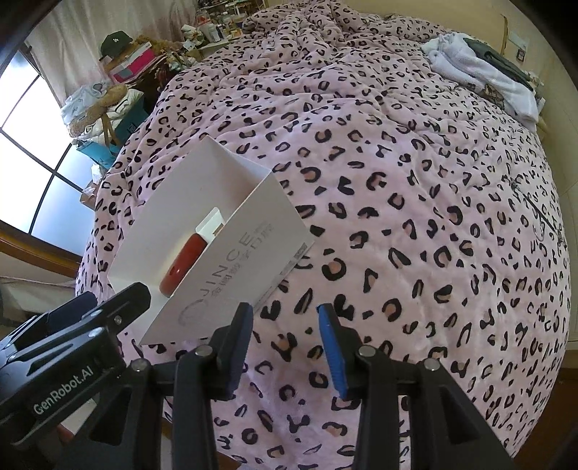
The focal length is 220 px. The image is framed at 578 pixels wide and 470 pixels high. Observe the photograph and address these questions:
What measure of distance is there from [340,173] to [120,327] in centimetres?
38.2

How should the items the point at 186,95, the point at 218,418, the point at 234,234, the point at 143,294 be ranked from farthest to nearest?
1. the point at 186,95
2. the point at 218,418
3. the point at 234,234
4. the point at 143,294

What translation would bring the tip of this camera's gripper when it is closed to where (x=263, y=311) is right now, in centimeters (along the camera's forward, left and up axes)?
(21.2, 3.5, -6.1)

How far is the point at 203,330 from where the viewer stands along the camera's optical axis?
0.774 feet

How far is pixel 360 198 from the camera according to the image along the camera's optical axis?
352 mm

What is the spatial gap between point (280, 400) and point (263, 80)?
78.4 centimetres

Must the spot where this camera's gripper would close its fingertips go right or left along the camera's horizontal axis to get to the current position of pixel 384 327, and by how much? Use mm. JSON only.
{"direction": "right", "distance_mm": 144}

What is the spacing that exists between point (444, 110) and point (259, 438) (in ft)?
2.774

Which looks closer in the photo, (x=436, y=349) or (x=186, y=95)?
(x=436, y=349)

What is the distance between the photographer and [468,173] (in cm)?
32.5

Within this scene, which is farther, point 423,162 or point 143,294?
point 423,162

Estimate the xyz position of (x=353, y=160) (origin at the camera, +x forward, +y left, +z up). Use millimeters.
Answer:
(377, -128, 166)

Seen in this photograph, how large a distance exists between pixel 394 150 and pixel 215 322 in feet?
1.398

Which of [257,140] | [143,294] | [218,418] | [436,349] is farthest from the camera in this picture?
[257,140]

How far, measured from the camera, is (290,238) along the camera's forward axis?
0.875 feet

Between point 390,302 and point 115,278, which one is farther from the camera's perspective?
point 390,302

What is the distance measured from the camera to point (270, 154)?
41.4 cm

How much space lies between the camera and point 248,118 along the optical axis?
46.7 centimetres

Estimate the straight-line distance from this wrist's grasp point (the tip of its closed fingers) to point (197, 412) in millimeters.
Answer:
85

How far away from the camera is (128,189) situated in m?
0.502

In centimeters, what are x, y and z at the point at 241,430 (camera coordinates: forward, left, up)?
(27.9, 7.3, -30.5)

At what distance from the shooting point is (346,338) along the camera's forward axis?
0.284 ft

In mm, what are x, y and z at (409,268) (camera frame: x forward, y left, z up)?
(306, -194, -28)

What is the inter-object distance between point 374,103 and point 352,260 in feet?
1.249

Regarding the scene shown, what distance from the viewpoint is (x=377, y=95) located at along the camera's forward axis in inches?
16.20

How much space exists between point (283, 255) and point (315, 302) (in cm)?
9.3

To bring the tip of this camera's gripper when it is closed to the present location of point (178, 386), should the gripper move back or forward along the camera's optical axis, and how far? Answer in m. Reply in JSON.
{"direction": "back", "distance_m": 0.071}
